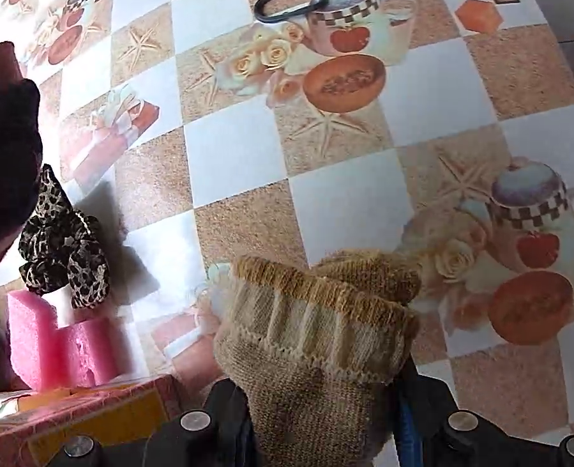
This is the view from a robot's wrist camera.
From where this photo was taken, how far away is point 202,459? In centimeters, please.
7.0cm.
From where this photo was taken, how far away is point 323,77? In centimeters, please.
23.4cm.
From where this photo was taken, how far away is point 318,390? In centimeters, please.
8.0cm.
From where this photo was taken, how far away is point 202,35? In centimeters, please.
26.6cm.
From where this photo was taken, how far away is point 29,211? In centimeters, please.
11.1cm.
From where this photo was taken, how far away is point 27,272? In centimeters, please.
24.9cm.
